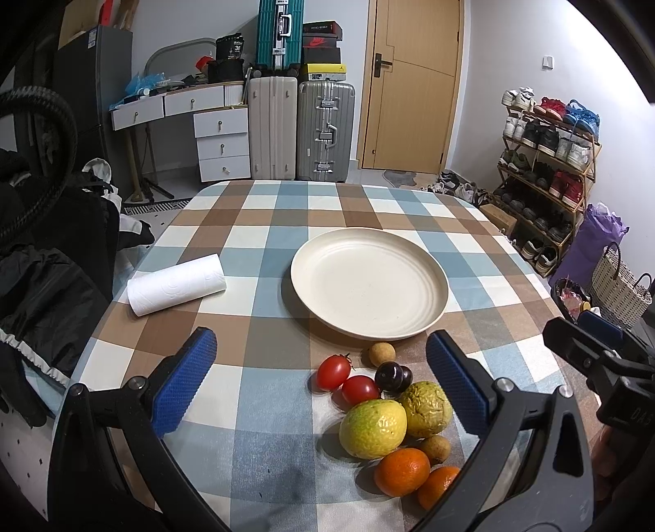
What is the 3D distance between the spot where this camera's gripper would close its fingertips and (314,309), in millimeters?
144

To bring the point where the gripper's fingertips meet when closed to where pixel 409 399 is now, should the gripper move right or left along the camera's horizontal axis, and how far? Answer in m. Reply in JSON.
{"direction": "right", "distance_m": 0.071}

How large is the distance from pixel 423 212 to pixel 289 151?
1.22m

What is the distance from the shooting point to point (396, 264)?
0.35 metres

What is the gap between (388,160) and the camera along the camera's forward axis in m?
2.15

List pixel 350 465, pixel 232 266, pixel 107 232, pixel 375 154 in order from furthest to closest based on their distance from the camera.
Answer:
pixel 375 154 → pixel 107 232 → pixel 232 266 → pixel 350 465

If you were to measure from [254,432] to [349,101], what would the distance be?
1.62 meters

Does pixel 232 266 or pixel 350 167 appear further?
pixel 350 167

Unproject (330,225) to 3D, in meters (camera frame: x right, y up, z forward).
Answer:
(0.017, 0.054, 0.436)

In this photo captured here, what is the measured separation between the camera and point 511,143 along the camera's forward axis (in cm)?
124.4

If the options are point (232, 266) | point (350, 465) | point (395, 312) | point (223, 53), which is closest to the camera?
point (350, 465)

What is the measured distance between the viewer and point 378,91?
1.74 metres

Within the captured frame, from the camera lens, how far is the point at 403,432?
14.2 cm

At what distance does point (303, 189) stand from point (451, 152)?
2.26 m

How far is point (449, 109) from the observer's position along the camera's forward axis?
186.3 cm

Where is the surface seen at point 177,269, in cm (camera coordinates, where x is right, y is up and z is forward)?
(-16.7, -1.6, 26.0)

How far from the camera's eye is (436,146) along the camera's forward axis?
6.902ft

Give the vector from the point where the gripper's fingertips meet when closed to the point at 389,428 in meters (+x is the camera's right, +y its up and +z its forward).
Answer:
(0.047, -0.083, 0.008)

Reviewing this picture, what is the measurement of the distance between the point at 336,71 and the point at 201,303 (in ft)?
5.42

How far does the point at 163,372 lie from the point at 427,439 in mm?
195

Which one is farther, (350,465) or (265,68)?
(265,68)

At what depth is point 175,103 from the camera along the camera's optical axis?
1.14 meters

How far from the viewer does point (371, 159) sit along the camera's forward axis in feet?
6.99

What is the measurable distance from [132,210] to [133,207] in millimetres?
55

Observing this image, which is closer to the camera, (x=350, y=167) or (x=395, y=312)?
(x=395, y=312)

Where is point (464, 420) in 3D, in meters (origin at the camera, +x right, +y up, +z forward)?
(0.051, -0.058, 0.064)

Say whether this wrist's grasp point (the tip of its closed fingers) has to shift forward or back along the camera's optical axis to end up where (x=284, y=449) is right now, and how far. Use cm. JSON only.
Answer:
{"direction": "forward", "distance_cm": 2.8}
